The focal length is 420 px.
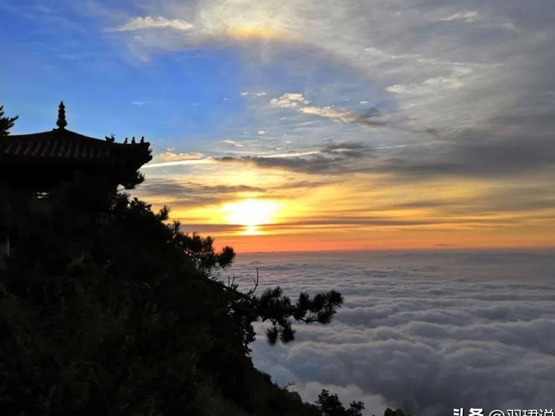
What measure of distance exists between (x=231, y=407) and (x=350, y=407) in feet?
89.6

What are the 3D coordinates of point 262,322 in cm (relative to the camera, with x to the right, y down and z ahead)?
(-54, 402, 1481)

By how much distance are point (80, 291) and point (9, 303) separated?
0.94 m

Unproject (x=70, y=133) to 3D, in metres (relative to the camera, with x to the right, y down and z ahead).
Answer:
(-7.50, -2.69, 15.22)

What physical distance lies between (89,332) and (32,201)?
8.55m

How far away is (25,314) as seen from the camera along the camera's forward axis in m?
6.24

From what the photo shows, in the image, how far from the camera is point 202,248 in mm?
16309

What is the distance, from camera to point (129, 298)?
26.2ft

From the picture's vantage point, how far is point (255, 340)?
48.8 ft

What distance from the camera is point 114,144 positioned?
14561 mm

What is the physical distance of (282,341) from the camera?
46.1 feet

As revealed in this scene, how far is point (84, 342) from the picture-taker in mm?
5853

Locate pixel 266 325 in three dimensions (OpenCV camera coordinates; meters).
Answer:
(-0.39, 4.09, 14.66)

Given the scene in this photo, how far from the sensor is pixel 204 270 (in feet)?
51.8

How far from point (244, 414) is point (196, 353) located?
3.64 metres

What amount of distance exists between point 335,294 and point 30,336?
9599 mm

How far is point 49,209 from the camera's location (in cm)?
1020

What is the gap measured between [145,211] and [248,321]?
17.9ft
